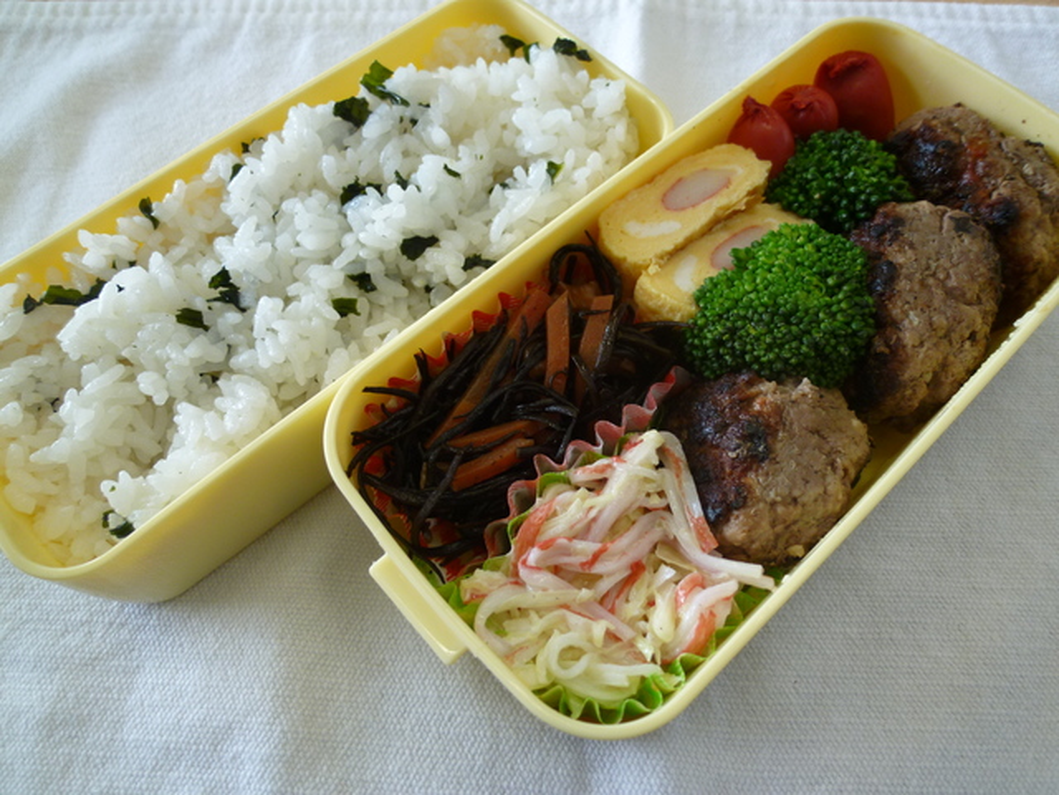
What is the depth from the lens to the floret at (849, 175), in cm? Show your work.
Opposite edges: (770, 201), (878, 142)
Physical size parallel to the image plane ≈ 3.4 cm
Apparent size = √((878 − 770)² + (201 − 142)²) = 123 px
Focal length ≈ 730 px
Distance = focal length × physical size ÷ apparent size = 730 × 3.4 ÷ 123 = 20.2 cm
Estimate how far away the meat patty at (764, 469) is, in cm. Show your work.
Opposite edges: (660, 427), (867, 428)
Physical size parallel to the image plane ≈ 4.7 cm
Apparent size = √((867 − 660)² + (428 − 427)²) = 207 px
Distance = focal length × physical size ÷ apparent size = 730 × 4.7 ÷ 207 = 16.6 cm
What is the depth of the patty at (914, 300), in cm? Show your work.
Opposite edges: (917, 201), (917, 424)
Physical size parallel to the image plane ≈ 5.6 cm
Apparent size = 424 − 201 = 223 px
Distance = focal length × physical size ÷ apparent size = 730 × 5.6 ÷ 223 = 18.3 cm
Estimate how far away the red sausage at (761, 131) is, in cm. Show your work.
Opposite edges: (739, 114), (792, 155)
Physical size parallel to the image plane ≈ 1.9 cm
Apparent size = √((792 − 739)² + (155 − 114)²) = 67 px
Distance = focal length × physical size ÷ apparent size = 730 × 1.9 ÷ 67 = 20.7 cm
